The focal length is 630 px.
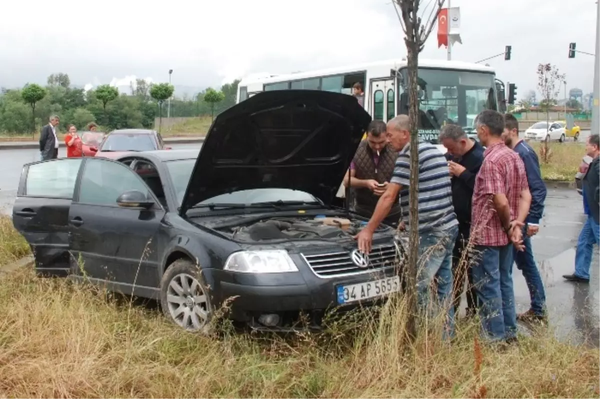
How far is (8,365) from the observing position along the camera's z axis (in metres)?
3.81

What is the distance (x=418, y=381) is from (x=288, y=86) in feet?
45.4

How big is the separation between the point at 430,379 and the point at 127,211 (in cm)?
303

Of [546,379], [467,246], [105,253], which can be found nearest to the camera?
[546,379]

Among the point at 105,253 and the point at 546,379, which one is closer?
the point at 546,379

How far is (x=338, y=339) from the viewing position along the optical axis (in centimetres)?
424

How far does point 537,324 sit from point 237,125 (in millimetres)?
2832

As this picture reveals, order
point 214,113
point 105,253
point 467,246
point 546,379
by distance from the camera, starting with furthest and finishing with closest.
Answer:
point 214,113 → point 105,253 → point 467,246 → point 546,379

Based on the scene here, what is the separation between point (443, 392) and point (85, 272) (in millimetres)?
3534

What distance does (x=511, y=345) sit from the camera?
441 centimetres

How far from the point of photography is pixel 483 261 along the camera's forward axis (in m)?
4.74

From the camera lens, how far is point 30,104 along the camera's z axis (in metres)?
39.6

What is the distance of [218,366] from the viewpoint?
3857mm

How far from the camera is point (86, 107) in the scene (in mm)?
50312

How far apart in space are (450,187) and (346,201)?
179 cm

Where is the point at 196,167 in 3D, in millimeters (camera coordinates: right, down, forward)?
(-809, -251, 4969)

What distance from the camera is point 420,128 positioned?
1222cm

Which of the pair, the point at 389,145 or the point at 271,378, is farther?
the point at 389,145

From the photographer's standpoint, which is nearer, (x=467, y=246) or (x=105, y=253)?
(x=467, y=246)

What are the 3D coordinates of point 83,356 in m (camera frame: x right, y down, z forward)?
(-1.33, 0.97, 3.90)

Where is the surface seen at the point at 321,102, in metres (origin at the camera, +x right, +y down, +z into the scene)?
(0.17, -0.80, 5.21)

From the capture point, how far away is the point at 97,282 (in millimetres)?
5578

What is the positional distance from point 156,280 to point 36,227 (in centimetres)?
184
